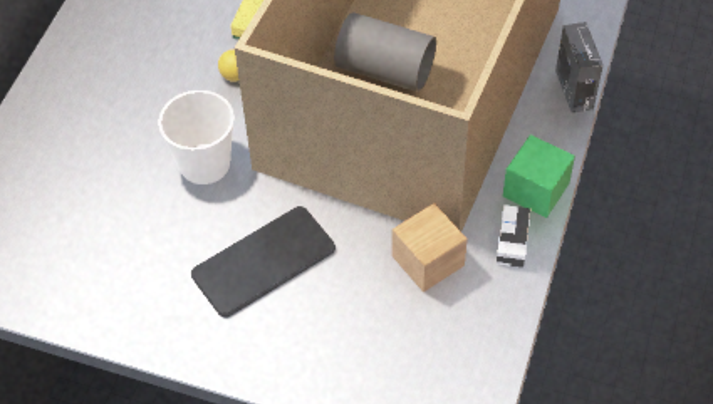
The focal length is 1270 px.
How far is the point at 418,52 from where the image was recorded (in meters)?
1.490

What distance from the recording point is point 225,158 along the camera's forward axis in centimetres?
147.5

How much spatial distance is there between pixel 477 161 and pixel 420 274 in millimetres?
139

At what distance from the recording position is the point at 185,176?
1500 millimetres

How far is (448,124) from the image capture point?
1.287m

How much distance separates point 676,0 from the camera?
2502 mm

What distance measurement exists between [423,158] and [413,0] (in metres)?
0.372

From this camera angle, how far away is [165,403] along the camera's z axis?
2039 mm

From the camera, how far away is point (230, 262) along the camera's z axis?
1430mm

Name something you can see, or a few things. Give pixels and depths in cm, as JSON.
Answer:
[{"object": "box", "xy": [514, 237], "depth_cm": 142.0}, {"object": "mug", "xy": [385, 52], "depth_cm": 149.9}, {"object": "cup", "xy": [197, 129], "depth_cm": 151.0}, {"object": "block", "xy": [537, 176], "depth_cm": 142.7}]

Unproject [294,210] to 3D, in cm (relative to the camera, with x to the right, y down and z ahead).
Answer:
(-7.1, 1.0, 146.7)

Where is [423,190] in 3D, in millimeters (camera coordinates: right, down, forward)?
(74, -13, 1400)

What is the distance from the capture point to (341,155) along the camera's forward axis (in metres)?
1.410
